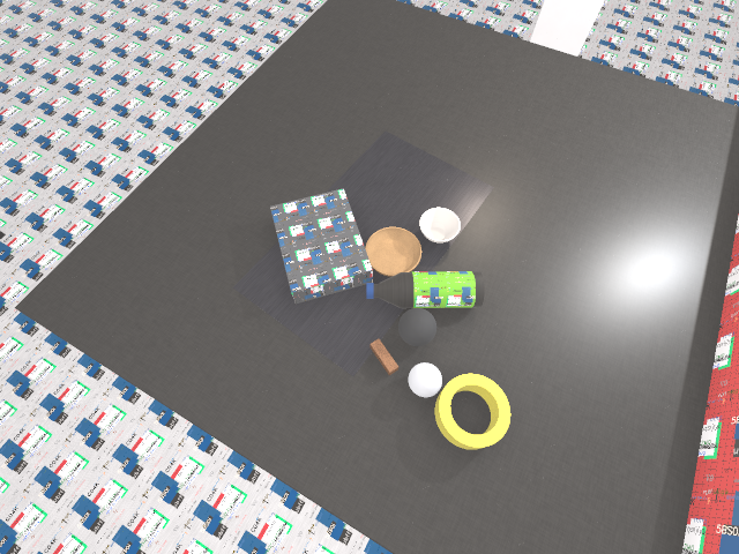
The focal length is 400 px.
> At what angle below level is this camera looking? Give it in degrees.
63
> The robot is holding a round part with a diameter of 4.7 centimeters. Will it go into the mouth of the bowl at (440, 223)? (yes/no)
yes
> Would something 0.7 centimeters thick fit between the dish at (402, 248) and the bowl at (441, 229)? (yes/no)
yes
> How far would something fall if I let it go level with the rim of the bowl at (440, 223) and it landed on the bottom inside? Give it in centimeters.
3.7
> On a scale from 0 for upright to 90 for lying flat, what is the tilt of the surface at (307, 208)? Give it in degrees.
90
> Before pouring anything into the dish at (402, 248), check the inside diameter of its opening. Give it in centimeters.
10.6
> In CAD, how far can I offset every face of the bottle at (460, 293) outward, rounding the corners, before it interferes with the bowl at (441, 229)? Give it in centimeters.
6.8
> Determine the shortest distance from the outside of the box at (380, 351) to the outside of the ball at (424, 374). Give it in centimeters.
2.1
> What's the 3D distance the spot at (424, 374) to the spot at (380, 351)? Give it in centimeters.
9.1
